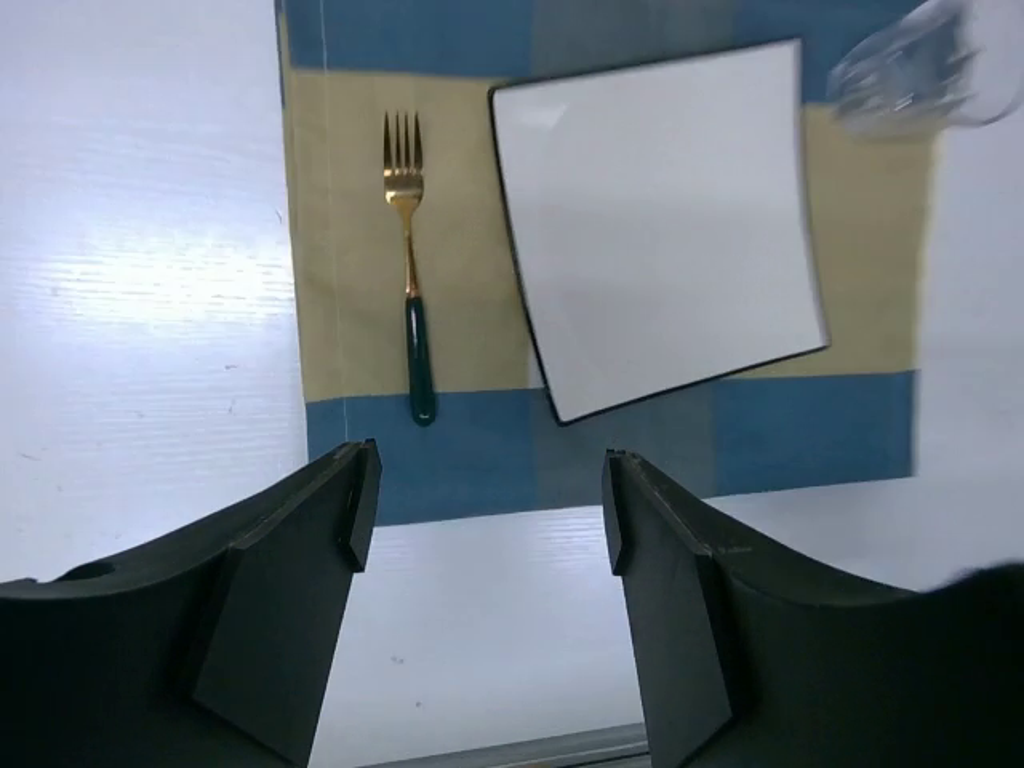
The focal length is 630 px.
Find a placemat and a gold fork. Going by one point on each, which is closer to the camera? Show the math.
Placemat: at (826, 416), depth ≈ 48.6 cm
Gold fork: at (404, 167), depth ≈ 38.3 cm
Depths: 38.3 < 48.6
Closer to the camera: gold fork
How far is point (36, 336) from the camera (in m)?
0.357
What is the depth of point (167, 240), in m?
0.364
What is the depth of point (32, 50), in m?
0.333
